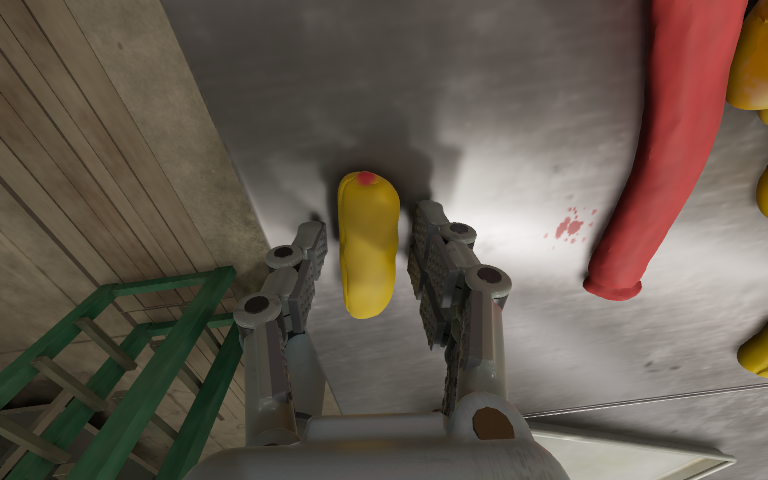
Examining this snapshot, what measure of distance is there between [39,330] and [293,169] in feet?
6.611

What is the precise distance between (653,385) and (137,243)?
1470mm

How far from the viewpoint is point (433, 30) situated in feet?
0.353

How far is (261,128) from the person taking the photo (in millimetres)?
123

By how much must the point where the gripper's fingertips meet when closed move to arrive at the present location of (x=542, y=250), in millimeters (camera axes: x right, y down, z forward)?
(101, 3, 22)

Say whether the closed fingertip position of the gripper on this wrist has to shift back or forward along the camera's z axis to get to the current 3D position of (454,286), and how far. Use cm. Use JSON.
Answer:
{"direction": "back", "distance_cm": 4.6}

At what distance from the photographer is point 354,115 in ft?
0.400

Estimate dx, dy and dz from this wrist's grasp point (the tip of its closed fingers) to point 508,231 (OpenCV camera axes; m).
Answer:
(0.077, -0.008, 0.013)

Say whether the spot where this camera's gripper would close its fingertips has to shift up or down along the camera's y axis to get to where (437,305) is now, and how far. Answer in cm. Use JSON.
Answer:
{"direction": "down", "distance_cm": 2.4}

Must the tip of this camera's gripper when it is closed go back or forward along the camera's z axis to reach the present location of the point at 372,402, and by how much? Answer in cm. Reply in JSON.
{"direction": "forward", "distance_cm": 10.2}

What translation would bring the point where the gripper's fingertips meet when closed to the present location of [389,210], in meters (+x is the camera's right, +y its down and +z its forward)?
(0.010, -0.016, -0.023)

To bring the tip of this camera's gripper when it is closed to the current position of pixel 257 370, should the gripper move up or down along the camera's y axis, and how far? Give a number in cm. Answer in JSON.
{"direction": "down", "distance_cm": 3.3}

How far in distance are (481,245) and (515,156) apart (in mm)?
52

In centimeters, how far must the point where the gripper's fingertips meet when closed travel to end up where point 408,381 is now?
14.7

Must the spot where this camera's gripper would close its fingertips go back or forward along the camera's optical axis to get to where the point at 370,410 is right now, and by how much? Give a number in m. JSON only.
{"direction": "forward", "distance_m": 0.110}

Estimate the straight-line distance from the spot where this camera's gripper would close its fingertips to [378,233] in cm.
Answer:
2.2

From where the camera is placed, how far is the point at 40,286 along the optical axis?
1187 millimetres

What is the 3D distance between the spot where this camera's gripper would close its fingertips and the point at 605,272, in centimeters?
13.5

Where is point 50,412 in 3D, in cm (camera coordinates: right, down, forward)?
(-155.9, 80.6, 132.6)

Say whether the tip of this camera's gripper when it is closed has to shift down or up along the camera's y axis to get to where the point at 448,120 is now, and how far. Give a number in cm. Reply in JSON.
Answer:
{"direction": "up", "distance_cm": 5.6}
